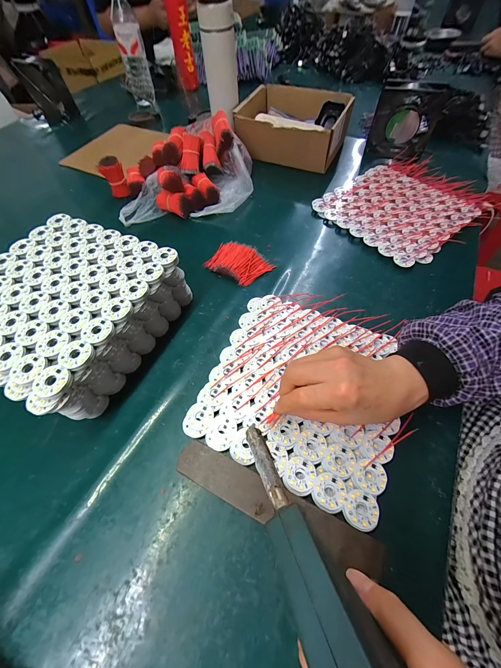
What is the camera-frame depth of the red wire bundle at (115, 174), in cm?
52.7
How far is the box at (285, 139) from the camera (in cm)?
60.1
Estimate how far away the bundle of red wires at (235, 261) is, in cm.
43.6
